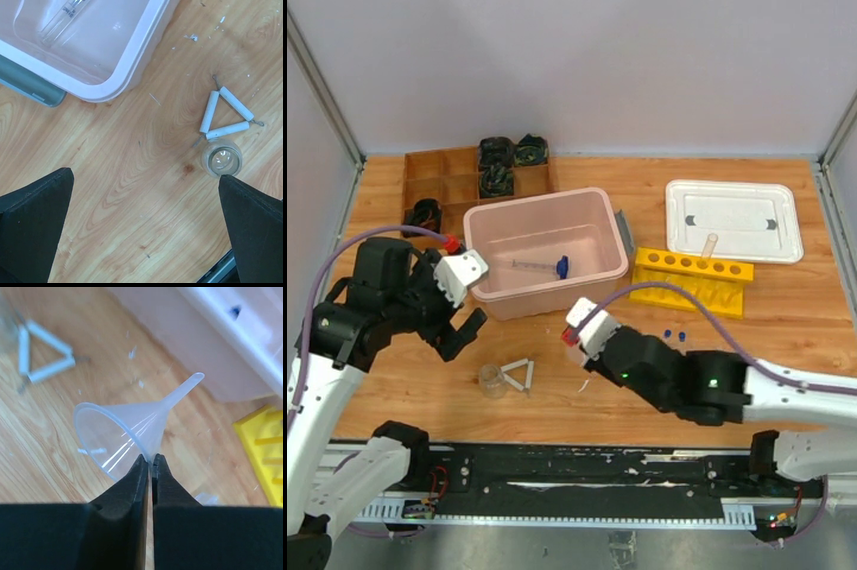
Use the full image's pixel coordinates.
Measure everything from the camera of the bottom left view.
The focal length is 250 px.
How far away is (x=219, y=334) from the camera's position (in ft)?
0.736

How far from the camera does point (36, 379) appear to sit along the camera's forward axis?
0.297 m

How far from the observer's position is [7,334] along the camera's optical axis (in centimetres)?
30.2

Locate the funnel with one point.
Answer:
(133,425)

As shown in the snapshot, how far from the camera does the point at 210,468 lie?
1.146ft

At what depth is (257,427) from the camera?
361mm

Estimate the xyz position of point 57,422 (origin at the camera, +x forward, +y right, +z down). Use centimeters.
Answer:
(30.5, -9.7, -0.7)

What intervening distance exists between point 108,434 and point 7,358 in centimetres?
19.2

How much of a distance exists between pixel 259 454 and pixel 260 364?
18.1cm

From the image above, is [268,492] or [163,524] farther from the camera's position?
[268,492]

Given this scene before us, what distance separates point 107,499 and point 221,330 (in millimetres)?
192

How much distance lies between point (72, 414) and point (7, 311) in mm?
139

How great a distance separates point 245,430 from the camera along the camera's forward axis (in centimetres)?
35.5

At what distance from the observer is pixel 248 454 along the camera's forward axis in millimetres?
362

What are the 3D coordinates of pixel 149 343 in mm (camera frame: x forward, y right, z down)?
(348, 12, -117)

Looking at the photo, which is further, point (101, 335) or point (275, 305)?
point (275, 305)

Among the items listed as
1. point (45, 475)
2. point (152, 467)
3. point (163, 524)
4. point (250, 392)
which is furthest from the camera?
point (45, 475)

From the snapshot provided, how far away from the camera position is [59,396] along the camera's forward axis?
0.309m
